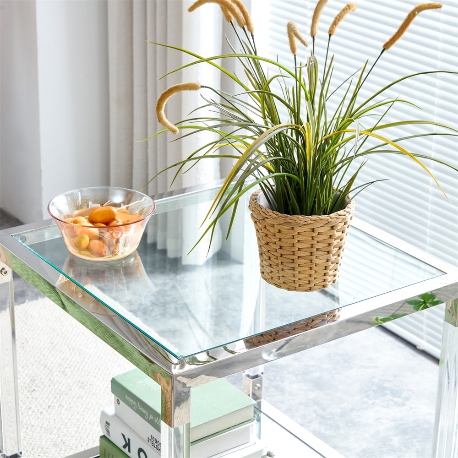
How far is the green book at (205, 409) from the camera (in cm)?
269.2
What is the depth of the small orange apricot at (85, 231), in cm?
253.3
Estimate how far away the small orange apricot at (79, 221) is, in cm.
256.5
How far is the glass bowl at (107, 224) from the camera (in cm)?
257.0
